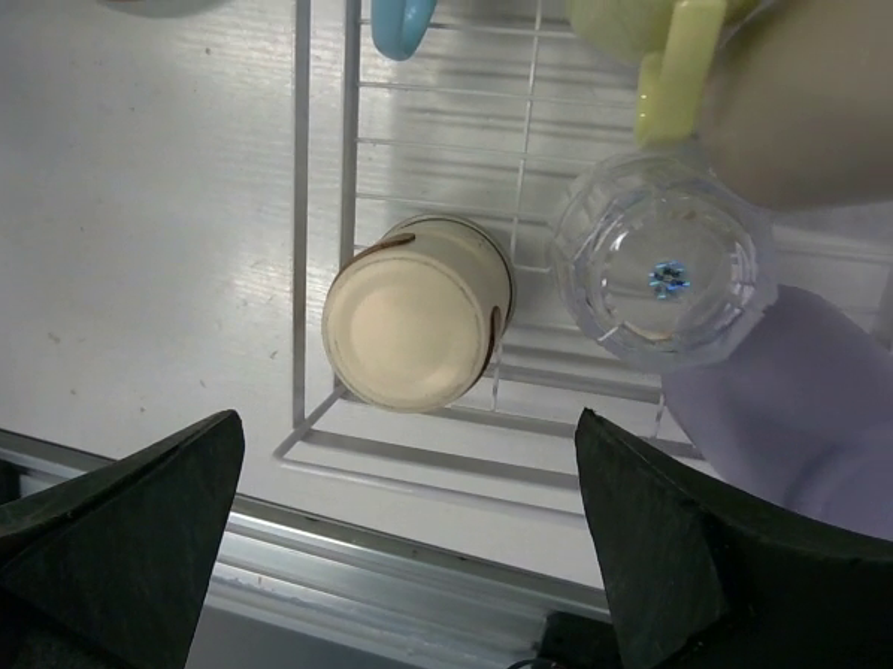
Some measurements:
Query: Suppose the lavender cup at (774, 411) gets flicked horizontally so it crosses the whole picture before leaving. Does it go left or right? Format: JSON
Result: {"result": "left"}
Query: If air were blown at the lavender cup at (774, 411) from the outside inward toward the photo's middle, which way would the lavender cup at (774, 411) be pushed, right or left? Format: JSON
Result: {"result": "left"}
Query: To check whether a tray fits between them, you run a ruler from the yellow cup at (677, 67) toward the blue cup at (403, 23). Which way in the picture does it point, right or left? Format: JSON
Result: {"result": "left"}
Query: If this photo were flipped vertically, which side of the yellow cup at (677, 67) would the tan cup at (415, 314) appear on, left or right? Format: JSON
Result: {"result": "left"}
